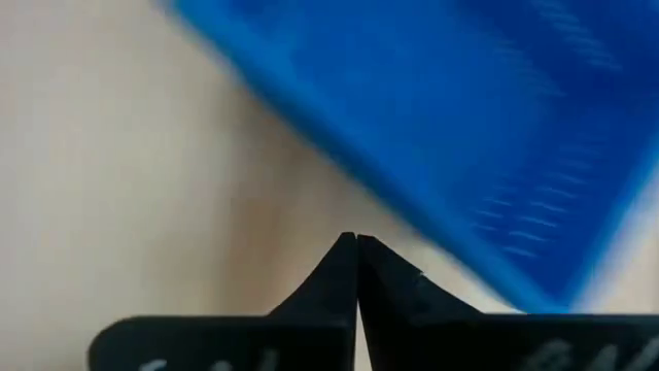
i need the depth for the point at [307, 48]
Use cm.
14.5 centimetres
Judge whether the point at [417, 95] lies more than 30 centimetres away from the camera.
No
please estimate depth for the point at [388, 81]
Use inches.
6.1 inches
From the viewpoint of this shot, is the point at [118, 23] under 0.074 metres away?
No
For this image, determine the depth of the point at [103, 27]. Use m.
0.142 metres
